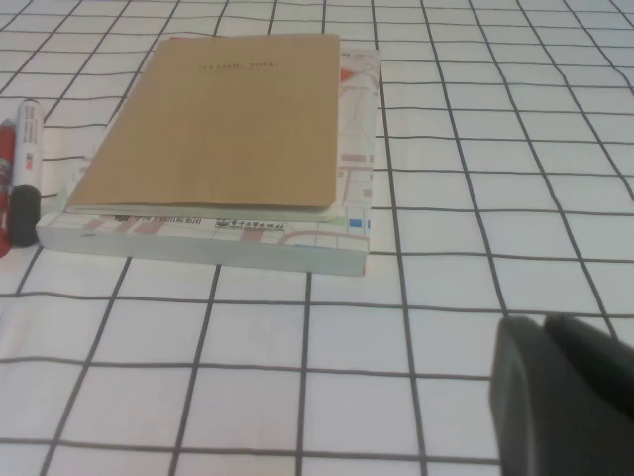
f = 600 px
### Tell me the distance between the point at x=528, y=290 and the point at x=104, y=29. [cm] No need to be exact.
I get 44 cm.

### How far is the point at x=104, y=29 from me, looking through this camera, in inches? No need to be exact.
21 in, roughly.

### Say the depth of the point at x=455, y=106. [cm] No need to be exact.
The camera is 44 cm from the point at x=455, y=106.

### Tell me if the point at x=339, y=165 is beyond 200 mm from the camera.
yes

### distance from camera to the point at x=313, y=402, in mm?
About 252 mm.

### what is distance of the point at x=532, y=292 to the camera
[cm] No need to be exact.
Somewhere near 30 cm.

